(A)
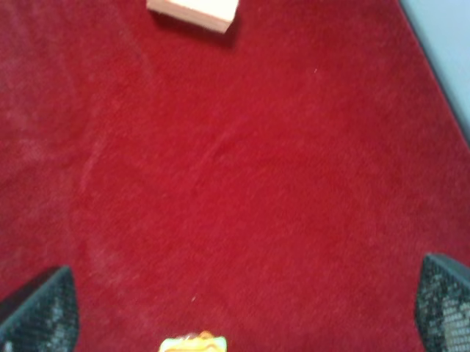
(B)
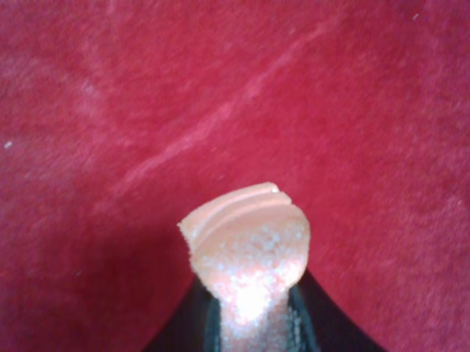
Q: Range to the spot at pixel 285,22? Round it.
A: Roughly 24 cm.
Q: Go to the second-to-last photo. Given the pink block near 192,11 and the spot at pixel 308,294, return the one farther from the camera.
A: The spot at pixel 308,294, it's more distant.
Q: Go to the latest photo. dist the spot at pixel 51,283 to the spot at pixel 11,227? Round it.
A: The distance is about 4 cm.
